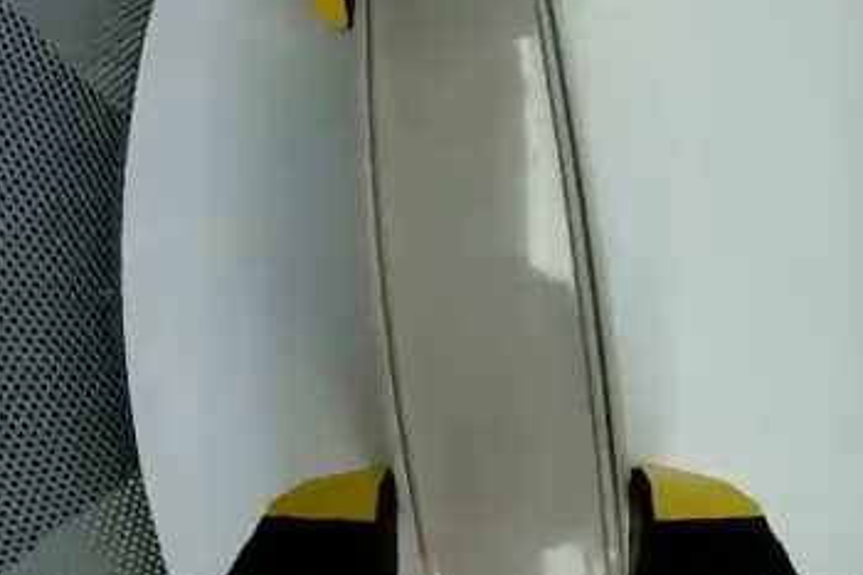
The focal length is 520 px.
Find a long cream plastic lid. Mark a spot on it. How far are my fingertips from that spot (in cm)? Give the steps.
Where the fingertips would meet: at (541, 456), depth ~ 12.8 cm
Long cream plastic lid: at (509, 477), depth ~ 12.1 cm
Ahead = object depth - fingertip depth = 12.1 - 12.8 = -0.7 cm
Right of the fingertips ~ -0.9 cm
Down from the fingertips ~ 0.3 cm
Distance = sqrt(ahead**2 + right**2 + down**2) = sqrt((-0.7)**2 + (-0.9)**2 + 0.3**2) = 1.2 cm
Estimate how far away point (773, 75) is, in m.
0.134
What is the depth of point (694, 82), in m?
0.134
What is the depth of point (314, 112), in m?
0.135
